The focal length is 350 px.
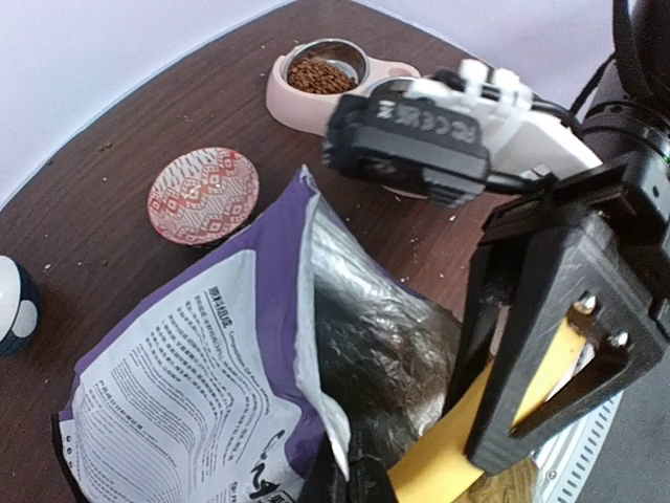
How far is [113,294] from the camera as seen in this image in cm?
33.0

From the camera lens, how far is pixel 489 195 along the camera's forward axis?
42.2cm

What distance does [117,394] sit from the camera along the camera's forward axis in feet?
0.53

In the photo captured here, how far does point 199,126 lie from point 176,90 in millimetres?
106

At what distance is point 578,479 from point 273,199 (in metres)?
0.47

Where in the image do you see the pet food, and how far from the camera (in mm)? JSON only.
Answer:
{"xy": [319, 77], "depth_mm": 430}

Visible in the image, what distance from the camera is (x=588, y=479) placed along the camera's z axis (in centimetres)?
28.1

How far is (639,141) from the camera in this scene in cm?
9.8

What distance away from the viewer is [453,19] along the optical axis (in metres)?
0.58

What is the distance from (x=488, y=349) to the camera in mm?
127

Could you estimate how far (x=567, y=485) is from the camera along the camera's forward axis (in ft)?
0.91

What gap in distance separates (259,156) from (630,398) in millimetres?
567

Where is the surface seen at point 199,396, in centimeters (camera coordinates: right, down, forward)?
(-6.9, 6.4, 15.0)

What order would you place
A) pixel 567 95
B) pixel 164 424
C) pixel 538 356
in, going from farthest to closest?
pixel 567 95 > pixel 164 424 > pixel 538 356

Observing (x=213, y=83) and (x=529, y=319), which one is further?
(x=213, y=83)

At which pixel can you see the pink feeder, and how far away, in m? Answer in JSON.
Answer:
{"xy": [284, 100], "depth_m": 0.416}

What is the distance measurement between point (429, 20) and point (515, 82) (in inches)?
27.80

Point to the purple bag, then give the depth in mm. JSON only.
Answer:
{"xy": [210, 357], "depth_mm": 149}

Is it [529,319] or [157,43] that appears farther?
[157,43]

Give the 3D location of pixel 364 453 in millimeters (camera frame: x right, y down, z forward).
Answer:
(5, 46, 76)
